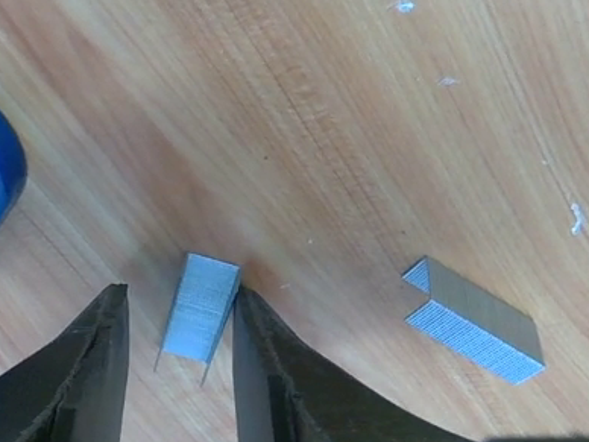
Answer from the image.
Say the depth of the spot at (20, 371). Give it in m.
Around 0.090 m.
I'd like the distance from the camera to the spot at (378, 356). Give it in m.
That's 0.158 m.
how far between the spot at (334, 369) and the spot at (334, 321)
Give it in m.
roughly 0.053 m
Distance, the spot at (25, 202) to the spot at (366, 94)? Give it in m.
Around 0.077 m.
